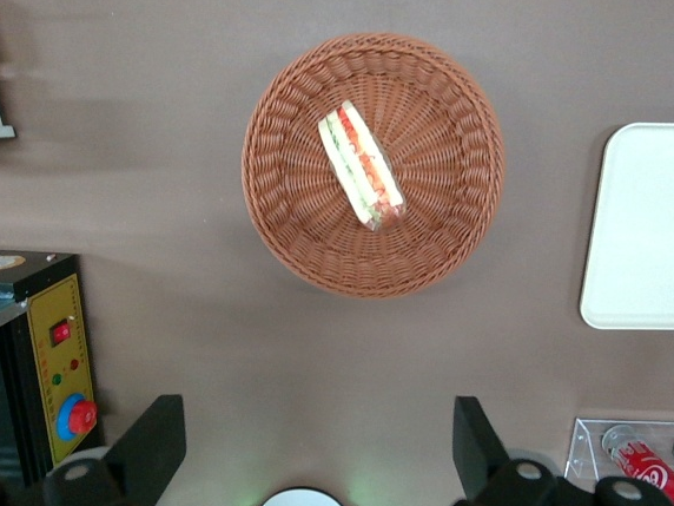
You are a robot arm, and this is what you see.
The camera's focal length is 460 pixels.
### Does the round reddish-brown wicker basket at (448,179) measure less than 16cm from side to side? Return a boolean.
false

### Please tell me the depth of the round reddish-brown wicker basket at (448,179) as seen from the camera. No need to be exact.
Somewhere near 55cm.

